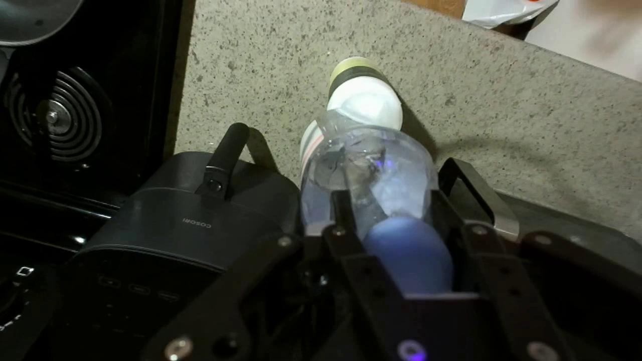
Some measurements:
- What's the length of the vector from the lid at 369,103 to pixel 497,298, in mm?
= 323
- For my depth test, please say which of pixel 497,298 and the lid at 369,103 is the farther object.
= lid at 369,103
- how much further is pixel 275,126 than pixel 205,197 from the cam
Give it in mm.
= 119
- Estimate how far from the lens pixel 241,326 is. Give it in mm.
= 87
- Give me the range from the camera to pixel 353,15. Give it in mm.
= 551
